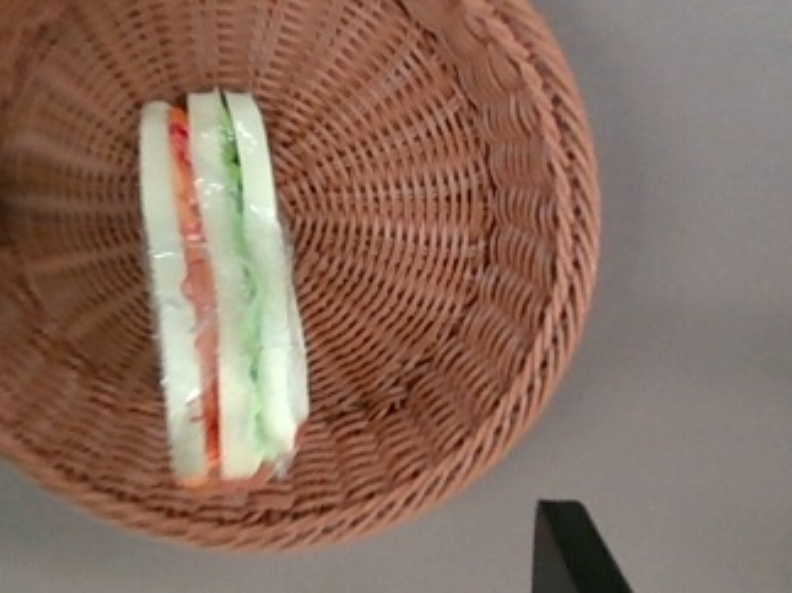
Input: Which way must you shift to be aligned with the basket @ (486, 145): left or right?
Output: right
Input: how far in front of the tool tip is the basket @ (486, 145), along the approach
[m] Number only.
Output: 0.242
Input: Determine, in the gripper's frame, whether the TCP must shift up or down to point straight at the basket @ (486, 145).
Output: up
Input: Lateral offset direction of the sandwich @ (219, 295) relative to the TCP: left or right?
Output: left
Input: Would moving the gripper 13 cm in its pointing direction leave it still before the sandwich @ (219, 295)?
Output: Yes
